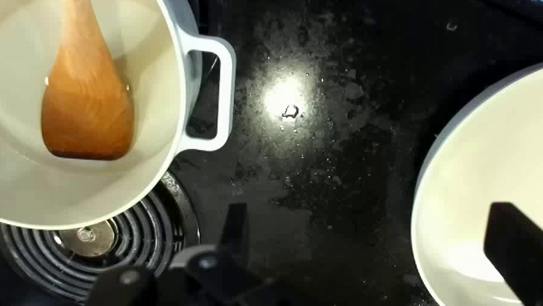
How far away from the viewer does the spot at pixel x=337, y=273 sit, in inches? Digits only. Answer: 19.6
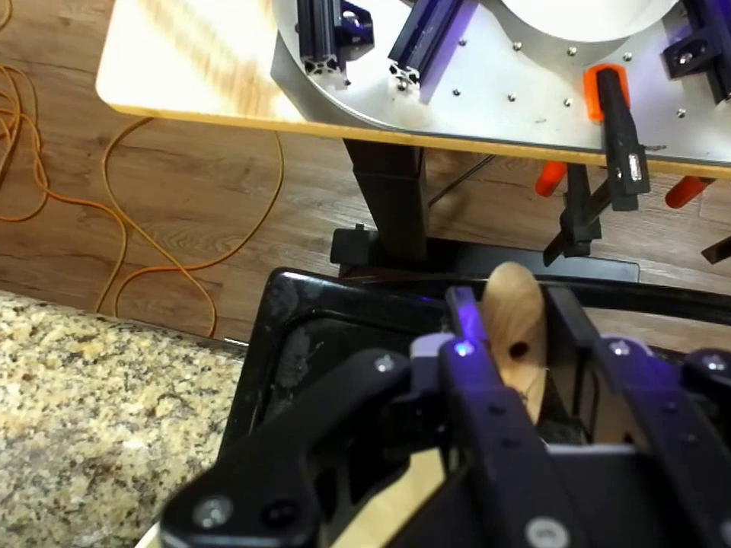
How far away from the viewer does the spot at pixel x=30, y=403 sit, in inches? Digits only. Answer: 17.3
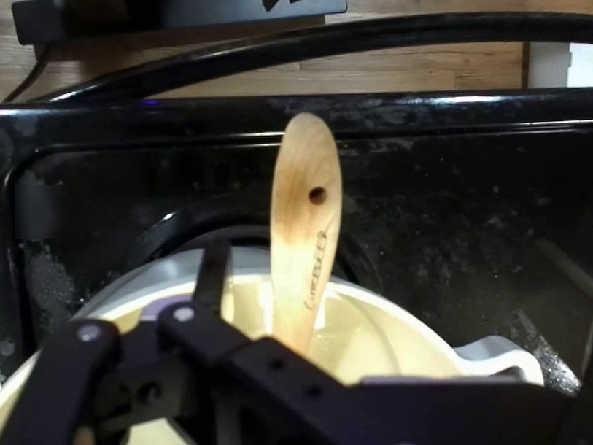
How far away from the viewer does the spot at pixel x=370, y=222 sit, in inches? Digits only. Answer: 13.7
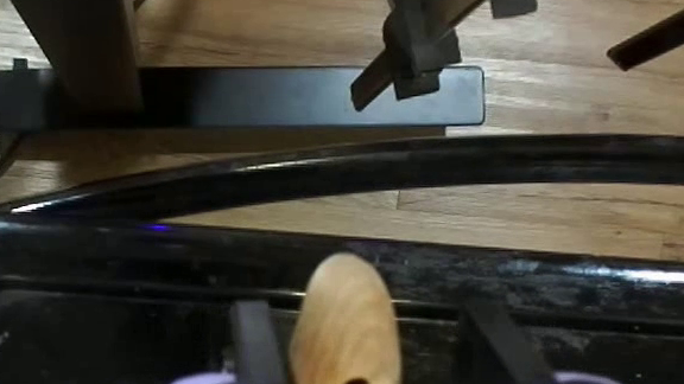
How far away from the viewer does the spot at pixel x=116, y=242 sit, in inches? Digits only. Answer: 11.8
